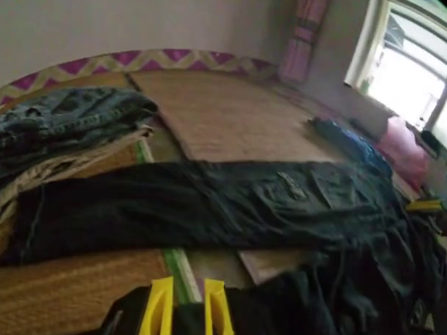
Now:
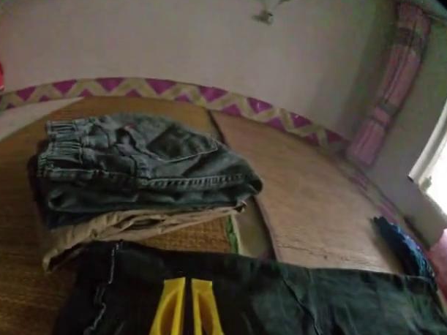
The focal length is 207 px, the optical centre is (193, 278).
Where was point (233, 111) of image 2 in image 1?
[152, 67]
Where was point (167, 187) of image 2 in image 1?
[66, 131]
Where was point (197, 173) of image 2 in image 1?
[91, 113]
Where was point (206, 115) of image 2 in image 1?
[124, 77]
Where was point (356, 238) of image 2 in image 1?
[285, 137]
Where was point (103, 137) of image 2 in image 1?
[14, 119]
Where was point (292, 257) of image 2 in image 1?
[204, 156]
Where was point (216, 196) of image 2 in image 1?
[116, 126]
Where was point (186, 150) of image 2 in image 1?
[82, 102]
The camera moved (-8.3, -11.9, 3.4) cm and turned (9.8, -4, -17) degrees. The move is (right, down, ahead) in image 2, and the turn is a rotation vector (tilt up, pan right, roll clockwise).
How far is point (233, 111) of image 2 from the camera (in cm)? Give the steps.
Match in image 1: (152, 67)
Lens distortion: too large to triangulate
Depth ~ 123.4 cm
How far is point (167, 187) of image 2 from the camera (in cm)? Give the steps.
Match in image 1: (66, 131)
Lens distortion: too large to triangulate
Depth ~ 27.7 cm
